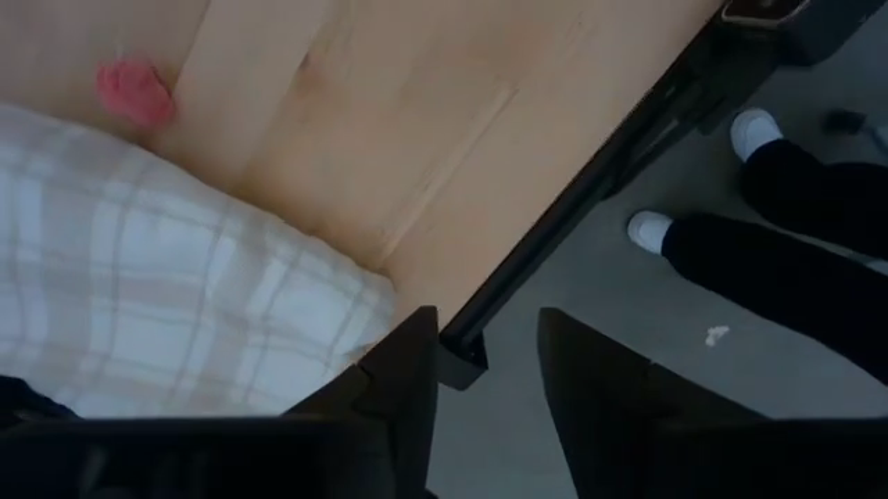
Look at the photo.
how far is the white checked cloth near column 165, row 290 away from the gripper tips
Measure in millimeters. 197 millimeters
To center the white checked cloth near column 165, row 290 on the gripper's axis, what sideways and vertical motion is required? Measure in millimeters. 156 millimeters left, then 41 millimeters down
